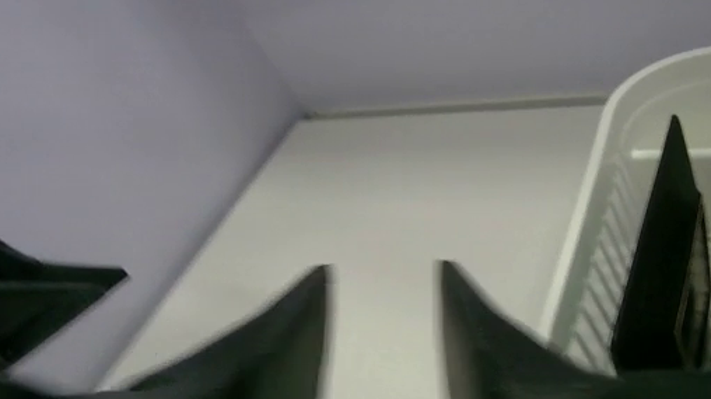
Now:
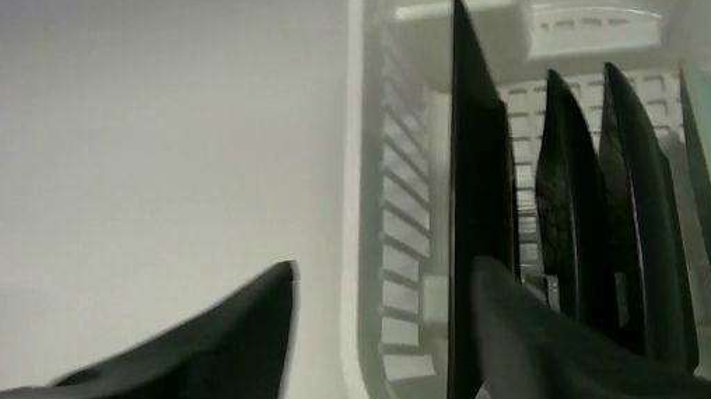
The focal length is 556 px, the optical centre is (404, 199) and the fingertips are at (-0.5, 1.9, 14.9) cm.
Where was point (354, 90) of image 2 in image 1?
[581, 206]
